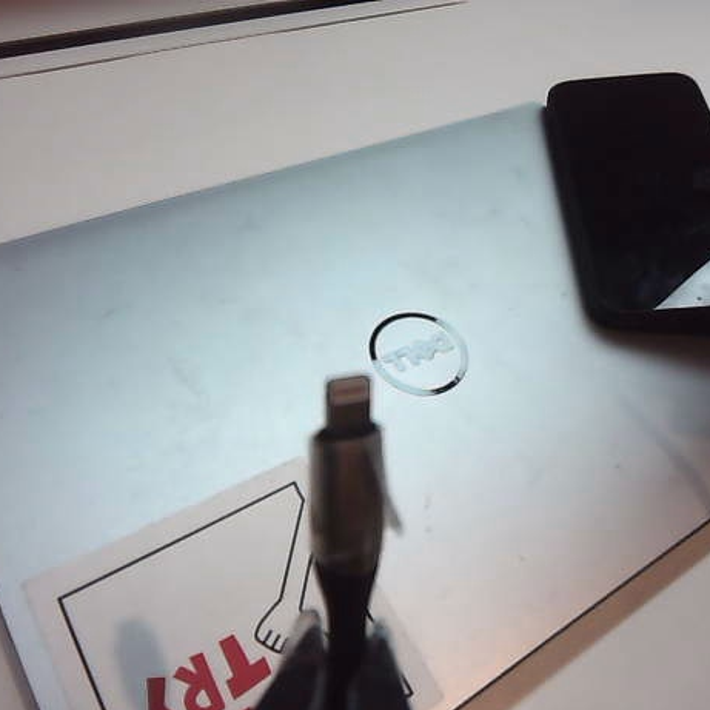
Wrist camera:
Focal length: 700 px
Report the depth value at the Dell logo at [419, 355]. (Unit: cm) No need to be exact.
Around 28 cm.

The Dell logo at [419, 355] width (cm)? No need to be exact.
Around 4 cm.

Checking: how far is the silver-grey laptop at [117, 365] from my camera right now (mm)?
Around 251 mm.

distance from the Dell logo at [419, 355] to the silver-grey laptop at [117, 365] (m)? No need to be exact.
Around 0.11 m.

